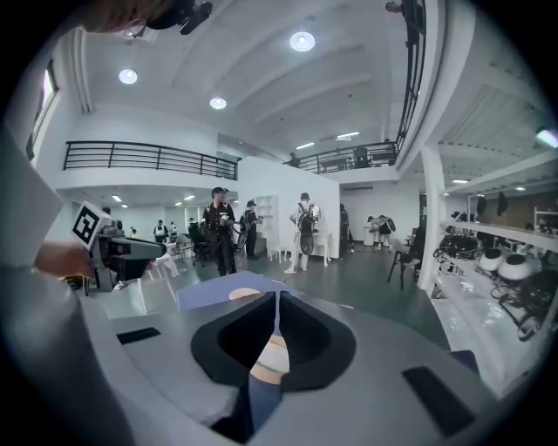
distance camera to the spot at pixel column 262, row 212	4.17 meters
nearer to lens (the spot at pixel column 366, row 139 / the spot at pixel column 365, row 283)	The spot at pixel column 365, row 283
closer one (the spot at pixel column 234, row 137, the spot at pixel column 388, row 179)	The spot at pixel column 388, row 179
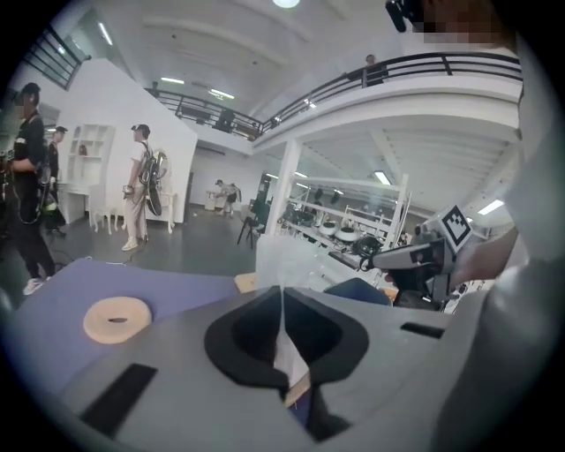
distance camera to the spot at pixel column 403, row 198	1.00 meters
nearer to lens (the spot at pixel column 382, row 243 / the spot at pixel column 179, row 234)	The spot at pixel column 382, row 243
closer one (the spot at pixel column 340, row 116, the spot at pixel column 233, row 132)	The spot at pixel column 340, row 116
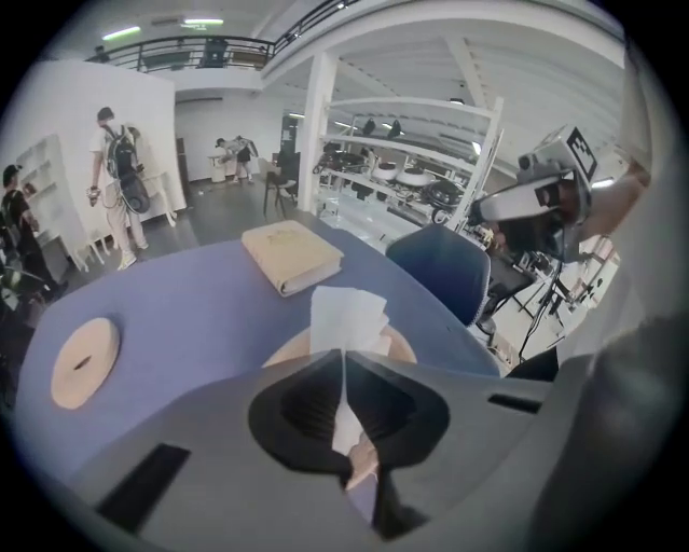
distance camera to the spot at pixel column 399, row 214	2.16 meters
nearer to lens (the spot at pixel column 231, row 189 / the spot at pixel column 267, row 154)	The spot at pixel column 231, row 189
closer one (the spot at pixel column 449, row 260, the spot at pixel column 466, row 361)	The spot at pixel column 466, row 361
